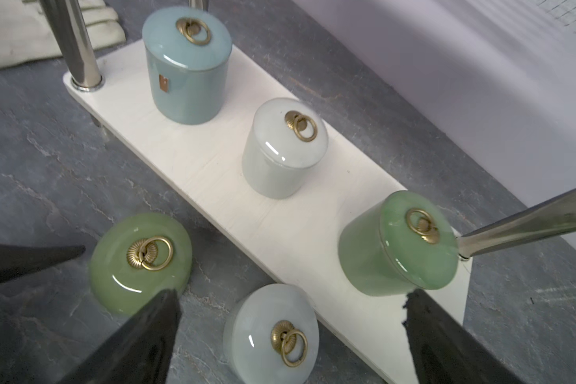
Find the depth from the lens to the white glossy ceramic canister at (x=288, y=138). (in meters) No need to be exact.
0.23 meters

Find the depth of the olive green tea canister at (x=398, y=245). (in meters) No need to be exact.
0.22 meters

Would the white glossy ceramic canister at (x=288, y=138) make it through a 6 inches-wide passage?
yes

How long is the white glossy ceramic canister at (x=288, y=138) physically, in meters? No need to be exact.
0.10 meters

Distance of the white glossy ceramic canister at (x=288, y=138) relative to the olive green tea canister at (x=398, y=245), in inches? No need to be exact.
5 inches

